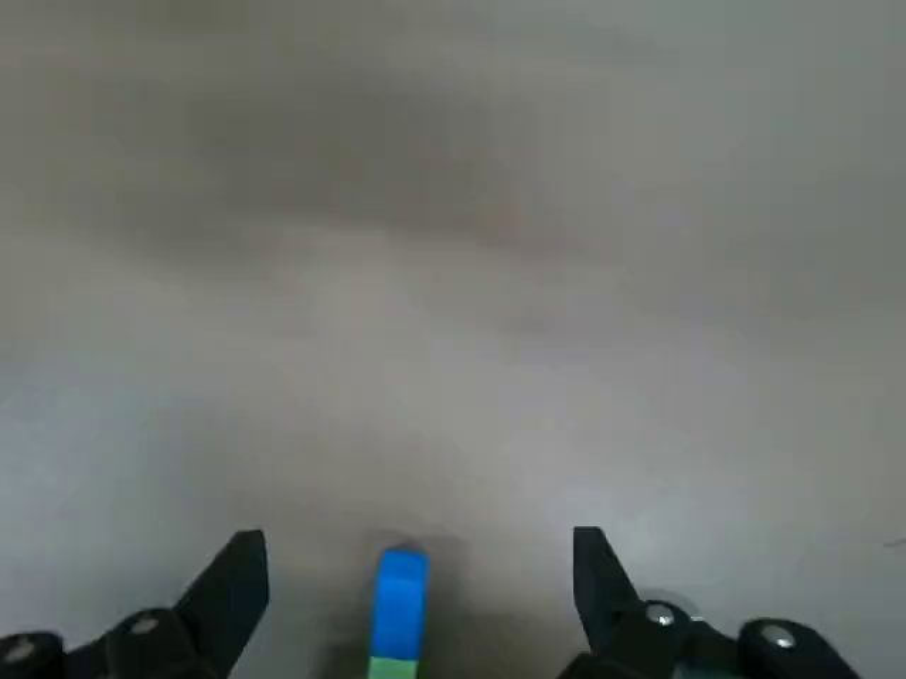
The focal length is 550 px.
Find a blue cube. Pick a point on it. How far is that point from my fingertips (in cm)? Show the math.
Where the fingertips would meet: at (424, 533), depth ≈ 15.6 cm
Blue cube: at (399, 592), depth ≈ 21.0 cm
Forward = object depth − fingertip depth = 21.0 − 15.6 = 5.4 cm
Right of the fingertips ≈ -1.3 cm
Down from the fingertips ≈ 4.2 cm
Straight-line distance = √(forward² + right² + down²) = √(5.4² + (-1.3)² + 4.2²) = 7.0 cm
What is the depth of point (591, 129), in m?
0.203
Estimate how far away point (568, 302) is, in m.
0.217
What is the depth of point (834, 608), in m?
0.240
